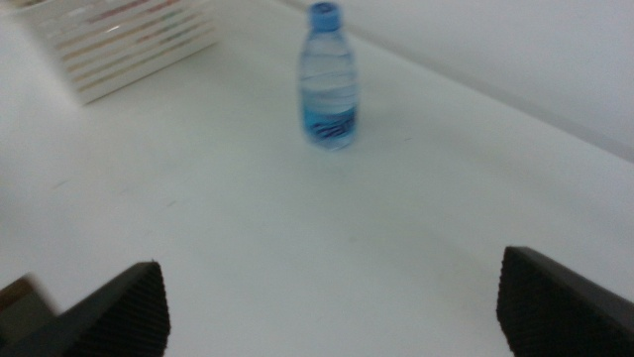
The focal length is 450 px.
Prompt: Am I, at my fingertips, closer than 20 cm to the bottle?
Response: No.

